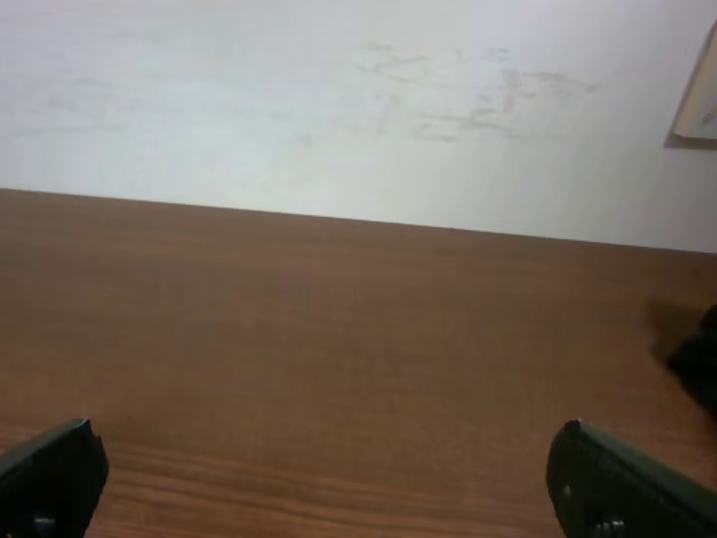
pale wall panel position in the image	(299, 112)
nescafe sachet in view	0
